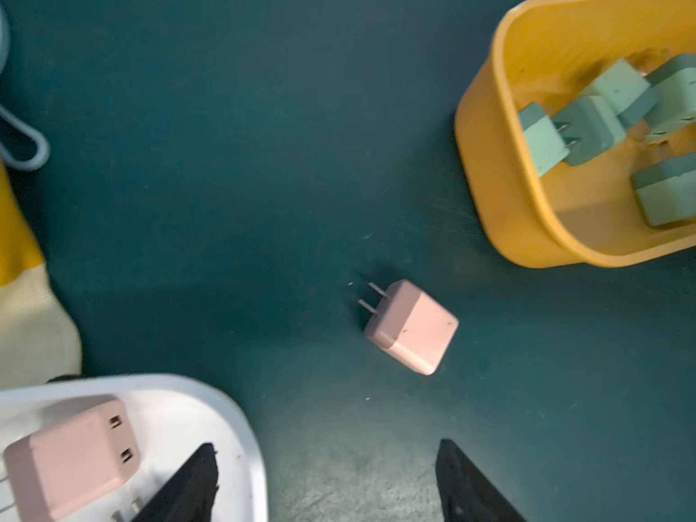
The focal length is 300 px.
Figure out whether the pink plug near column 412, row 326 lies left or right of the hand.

right

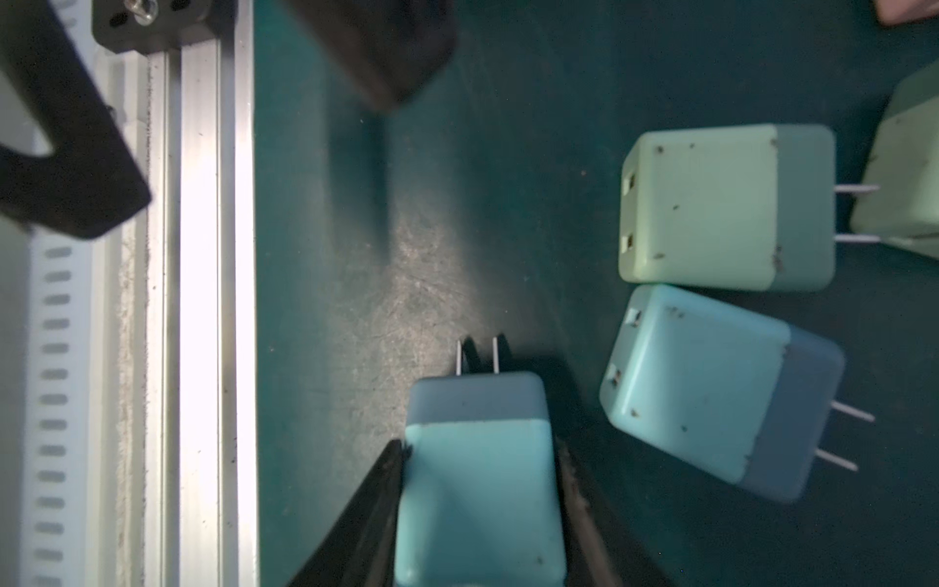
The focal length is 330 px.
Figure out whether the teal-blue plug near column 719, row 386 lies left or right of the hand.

right

